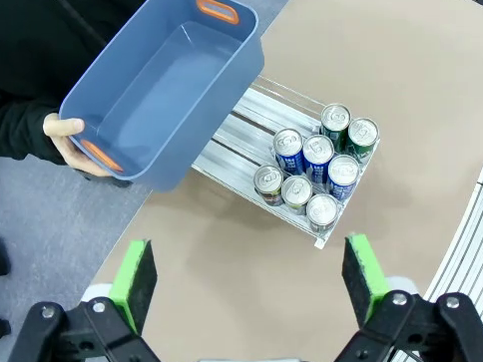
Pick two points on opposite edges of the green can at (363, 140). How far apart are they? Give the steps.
Real size ≈ 5.1 cm
Endpoints: (348, 132), (375, 146)
Apparent size = √((375 - 348)² + (146 - 132)²) = 30 px
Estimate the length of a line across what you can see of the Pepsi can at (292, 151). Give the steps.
Real size ≈ 4.3 cm
Endpoints: (276, 152), (302, 151)
Apparent size = √((302 - 276)² + (152 - 151)²) = 26 px
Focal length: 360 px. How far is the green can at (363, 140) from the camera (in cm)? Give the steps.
Distance from the camera = focal length × real size / apparent size = 360 × 5.1 / 30 = 61.2 cm
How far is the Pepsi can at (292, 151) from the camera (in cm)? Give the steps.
Distance from the camera = focal length × real size / apparent size = 360 × 4.3 / 26 = 59.5 cm
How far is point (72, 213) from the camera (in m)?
1.75
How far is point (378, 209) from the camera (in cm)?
66.4
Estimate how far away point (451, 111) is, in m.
0.71
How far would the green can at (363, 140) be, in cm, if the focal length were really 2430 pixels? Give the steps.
Distance from the camera = focal length × real size / apparent size = 2430 × 5.1 / 30 = 413.1 cm
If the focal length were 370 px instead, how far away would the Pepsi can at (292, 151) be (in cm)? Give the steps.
Distance from the camera = focal length × real size / apparent size = 370 × 4.3 / 26 = 61.2 cm
